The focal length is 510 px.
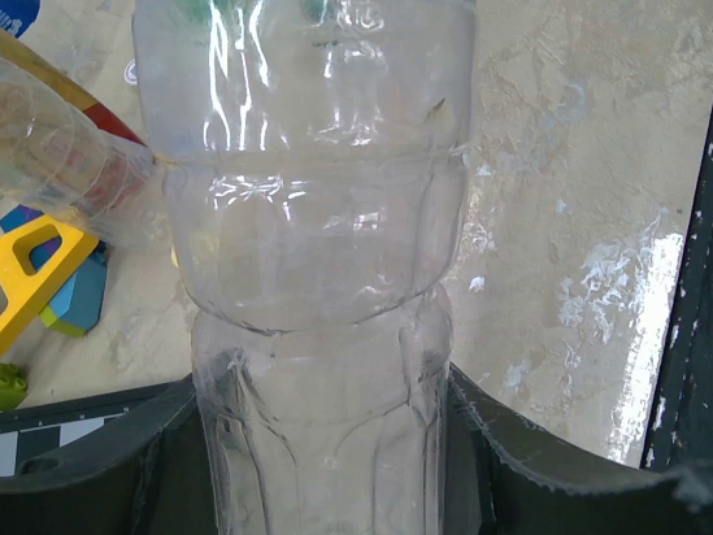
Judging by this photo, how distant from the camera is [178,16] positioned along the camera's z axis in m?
0.07

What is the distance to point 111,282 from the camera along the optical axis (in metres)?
0.39

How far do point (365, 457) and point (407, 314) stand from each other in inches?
1.03

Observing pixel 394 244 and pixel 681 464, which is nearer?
pixel 394 244

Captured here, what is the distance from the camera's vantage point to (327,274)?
0.253ft

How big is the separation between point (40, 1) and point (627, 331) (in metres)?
0.50

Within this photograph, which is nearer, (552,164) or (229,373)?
(229,373)

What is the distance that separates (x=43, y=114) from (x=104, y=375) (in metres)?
0.19

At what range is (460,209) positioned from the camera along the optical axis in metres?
0.32

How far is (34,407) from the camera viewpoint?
35.6 cm

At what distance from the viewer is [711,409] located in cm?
25.5

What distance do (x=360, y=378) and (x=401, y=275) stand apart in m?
0.02

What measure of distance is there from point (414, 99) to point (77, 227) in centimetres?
31.6

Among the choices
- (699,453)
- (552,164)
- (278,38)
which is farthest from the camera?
(552,164)

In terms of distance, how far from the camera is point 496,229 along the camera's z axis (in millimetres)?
320

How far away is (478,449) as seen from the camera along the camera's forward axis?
0.08 metres

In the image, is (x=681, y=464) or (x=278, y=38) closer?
(x=278, y=38)

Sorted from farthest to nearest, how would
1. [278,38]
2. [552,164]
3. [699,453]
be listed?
[552,164] > [699,453] > [278,38]

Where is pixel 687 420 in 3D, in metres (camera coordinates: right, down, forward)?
(0.172, 0.079, 0.257)

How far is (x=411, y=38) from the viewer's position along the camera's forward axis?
0.244 ft

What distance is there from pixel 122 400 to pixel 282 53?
327 millimetres

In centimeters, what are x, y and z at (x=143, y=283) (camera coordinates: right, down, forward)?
(-16.2, 1.2, 38.4)

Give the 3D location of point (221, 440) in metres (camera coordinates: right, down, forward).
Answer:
(-0.024, 0.031, 0.090)
